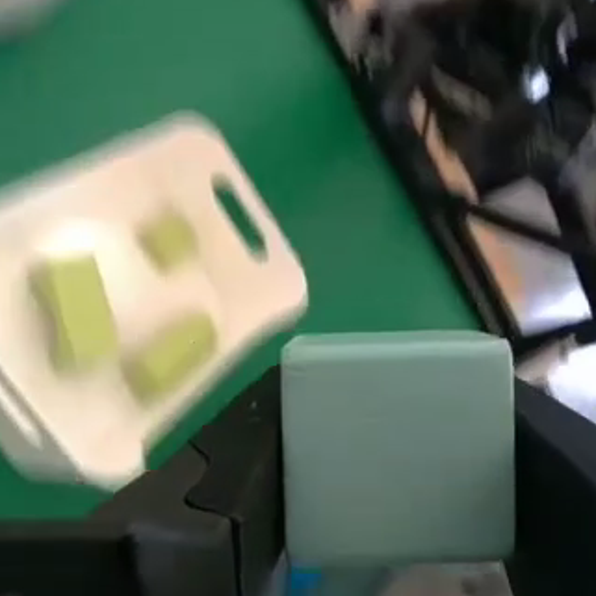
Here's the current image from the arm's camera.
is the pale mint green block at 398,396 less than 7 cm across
Yes.
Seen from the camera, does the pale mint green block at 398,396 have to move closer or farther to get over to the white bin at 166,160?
Farther.
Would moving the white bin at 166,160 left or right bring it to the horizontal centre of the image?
Right.
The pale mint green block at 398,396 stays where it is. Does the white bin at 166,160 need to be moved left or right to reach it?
Right.
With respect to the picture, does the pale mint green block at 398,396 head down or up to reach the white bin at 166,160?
Up.
